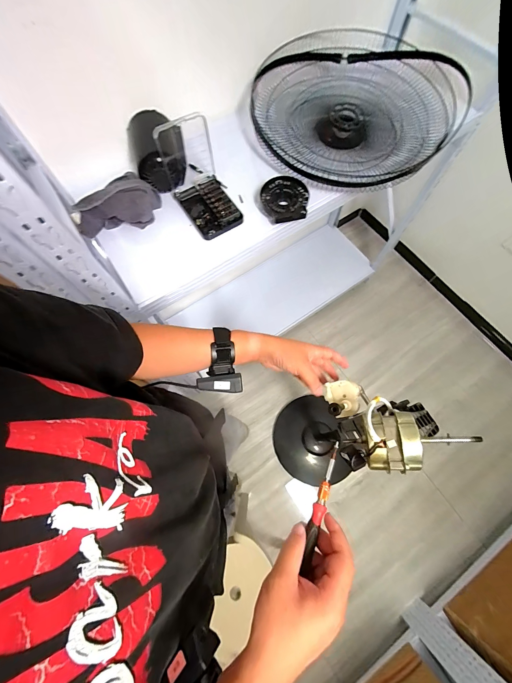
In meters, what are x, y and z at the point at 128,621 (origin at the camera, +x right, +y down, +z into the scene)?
(-0.094, 0.205, 0.204)

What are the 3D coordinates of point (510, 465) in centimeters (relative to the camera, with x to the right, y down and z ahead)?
(118.8, 58.1, 129.6)

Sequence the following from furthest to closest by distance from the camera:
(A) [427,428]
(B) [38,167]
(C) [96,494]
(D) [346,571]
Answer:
(B) [38,167], (A) [427,428], (D) [346,571], (C) [96,494]

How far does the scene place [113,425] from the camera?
26.0 centimetres

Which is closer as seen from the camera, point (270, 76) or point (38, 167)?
point (38, 167)

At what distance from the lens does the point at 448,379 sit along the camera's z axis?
147.4cm

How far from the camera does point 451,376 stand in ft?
4.865

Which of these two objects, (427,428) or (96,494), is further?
(427,428)

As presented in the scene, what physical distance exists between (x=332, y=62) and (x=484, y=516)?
72.10 inches

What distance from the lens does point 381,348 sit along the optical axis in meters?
1.535

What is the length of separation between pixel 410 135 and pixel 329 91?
27.5 cm

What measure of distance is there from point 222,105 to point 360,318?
1162 millimetres

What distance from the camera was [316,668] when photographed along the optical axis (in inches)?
44.91

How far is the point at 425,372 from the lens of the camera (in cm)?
149.3

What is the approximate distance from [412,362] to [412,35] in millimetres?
1336

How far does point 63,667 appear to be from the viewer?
16.2cm

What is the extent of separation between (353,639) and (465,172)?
2.067 metres

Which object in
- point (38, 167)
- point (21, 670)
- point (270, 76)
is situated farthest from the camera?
point (270, 76)

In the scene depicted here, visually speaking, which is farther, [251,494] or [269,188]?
[251,494]

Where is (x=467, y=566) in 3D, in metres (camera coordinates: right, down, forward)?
(0.857, 0.908, 1.121)

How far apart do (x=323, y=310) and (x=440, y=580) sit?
128.4 centimetres

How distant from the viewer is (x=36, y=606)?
0.541 feet

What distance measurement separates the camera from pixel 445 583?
1.113 meters
